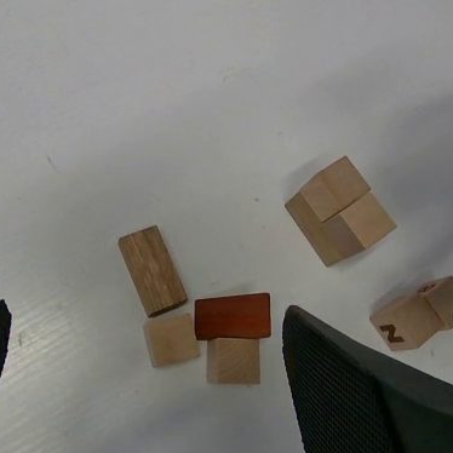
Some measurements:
Q: If someone behind the camera can't find the tan cube at 234,360, should I say check to the left or right of the tilted oblong block at 153,270?
A: right
Q: Suppose the picture is mirrored top-to-bottom. Is the tilted oblong block at 153,270 then to the left or right of the tan cube at 234,360?
A: left
